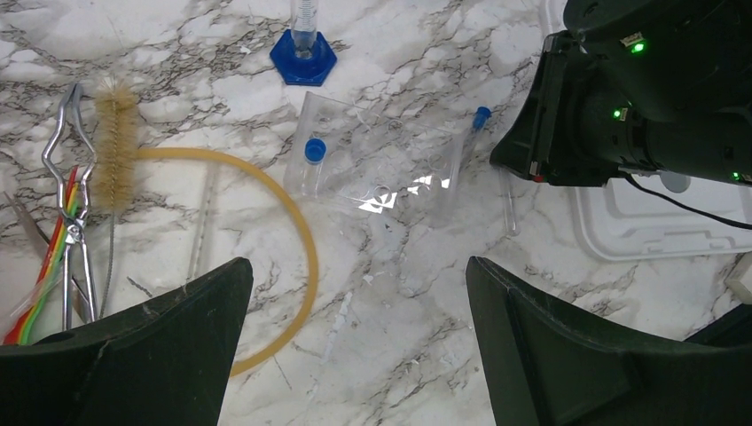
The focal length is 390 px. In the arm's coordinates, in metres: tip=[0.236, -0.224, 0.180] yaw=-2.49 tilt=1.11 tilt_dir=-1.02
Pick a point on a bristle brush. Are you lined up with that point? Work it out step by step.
Bristle brush: pixel (116, 101)
Spot straight below the gripper: (327, 287)
Offset right in the picture: about -0.159 m
Offset up in the picture: about 0.128 m
Picture right, in the arm's axes = (cos(yaw), sin(yaw)) = (cos(-2.49), sin(-2.49)) = (-0.795, -0.606)
Picture up, in the arm's axes = (-sin(yaw), cos(yaw)) = (0.606, -0.795)
Move = offset right * picture right + offset up * picture up = -0.159 * (-0.795, -0.606) + 0.128 * (0.606, -0.795) = (0.204, -0.005) m
Target = tip + move = (0.236, -0.224) + (0.204, -0.005) = (0.440, -0.229) m
Distance to move = sqrt(0.204^2 + (-0.005)^2) = 0.204 m
Lined up (within 0.02 m)? 0.204 >= 0.02, so no
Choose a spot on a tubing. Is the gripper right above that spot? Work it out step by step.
Tubing: pixel (147, 153)
Spot straight below the gripper: (327, 287)
Offset right in the picture: about -0.143 m
Offset up in the picture: about 0.100 m
Picture right, in the arm's axes = (cos(yaw), sin(yaw)) = (cos(-2.49), sin(-2.49)) = (-0.795, -0.606)
Picture up, in the arm's axes = (-sin(yaw), cos(yaw)) = (0.606, -0.795)
Move = offset right * picture right + offset up * picture up = -0.143 * (-0.795, -0.606) + 0.100 * (0.606, -0.795) = (0.174, 0.007) m
Target = tip + move = (0.236, -0.224) + (0.174, 0.007) = (0.410, -0.217) m
Distance to move = sqrt(0.174^2 + 0.007^2) = 0.174 m
Lined up (within 0.02 m)? 0.174 >= 0.02, so no
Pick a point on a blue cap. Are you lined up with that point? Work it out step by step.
Blue cap: pixel (484, 113)
Spot straight below the gripper: (327, 287)
Offset right in the picture: about 0.137 m
Offset up in the picture: about 0.157 m
Picture right, in the arm's axes = (cos(yaw), sin(yaw)) = (cos(-2.49), sin(-2.49)) = (-0.795, -0.606)
Picture up, in the arm's axes = (-sin(yaw), cos(yaw)) = (0.606, -0.795)
Move = offset right * picture right + offset up * picture up = 0.137 * (-0.795, -0.606) + 0.157 * (0.606, -0.795) = (-0.014, -0.208) m
Target = tip + move = (0.236, -0.224) + (-0.014, -0.208) = (0.222, -0.432) m
Distance to move = sqrt((-0.014)^2 + (-0.208)^2) = 0.208 m
Lined up (within 0.02 m)? 0.208 >= 0.02, so no
